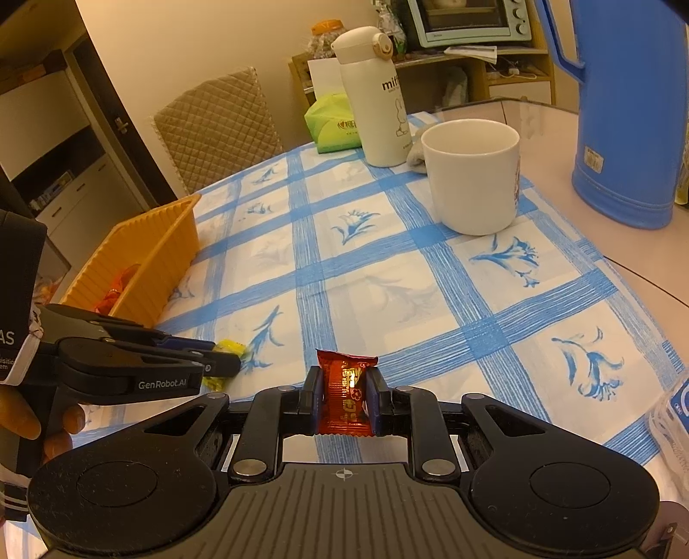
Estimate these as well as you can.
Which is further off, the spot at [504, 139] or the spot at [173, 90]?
the spot at [173, 90]

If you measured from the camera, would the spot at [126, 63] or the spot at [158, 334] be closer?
the spot at [158, 334]

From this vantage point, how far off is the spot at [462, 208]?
approximately 0.244 metres

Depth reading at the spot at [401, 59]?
approximately 0.802 metres

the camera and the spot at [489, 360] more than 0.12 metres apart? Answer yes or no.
yes

